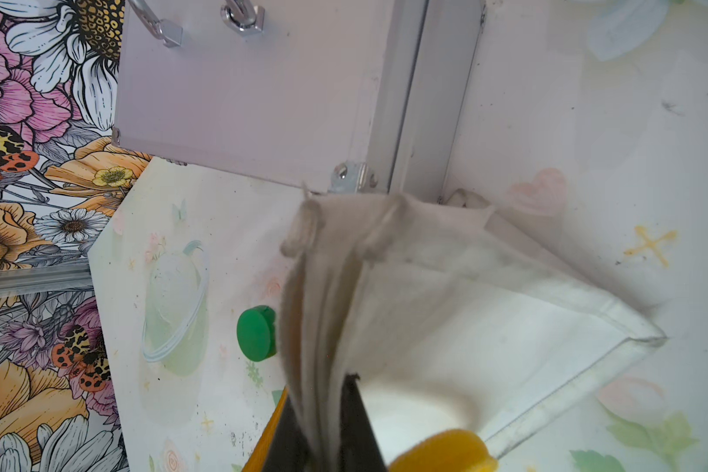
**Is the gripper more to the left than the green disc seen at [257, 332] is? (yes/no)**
No

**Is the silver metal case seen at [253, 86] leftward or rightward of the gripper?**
Left, that's it.

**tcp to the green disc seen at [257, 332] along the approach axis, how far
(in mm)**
Roughly 119 mm ahead of the tips.

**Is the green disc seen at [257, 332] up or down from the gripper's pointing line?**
You'd move down.

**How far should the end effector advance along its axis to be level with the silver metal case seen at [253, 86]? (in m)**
About 0.127 m along the axis.

